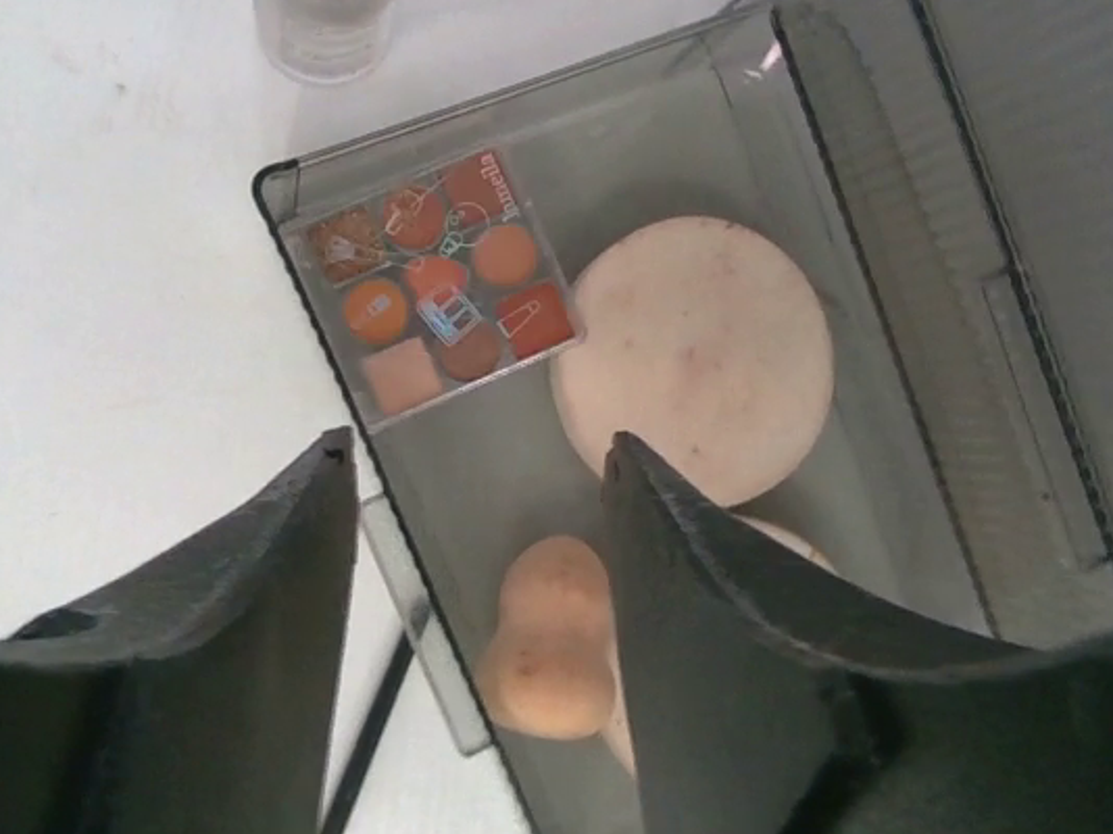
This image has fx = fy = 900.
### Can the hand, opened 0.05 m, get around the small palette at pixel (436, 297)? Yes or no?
No.

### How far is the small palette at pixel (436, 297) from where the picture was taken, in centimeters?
25.9 cm.

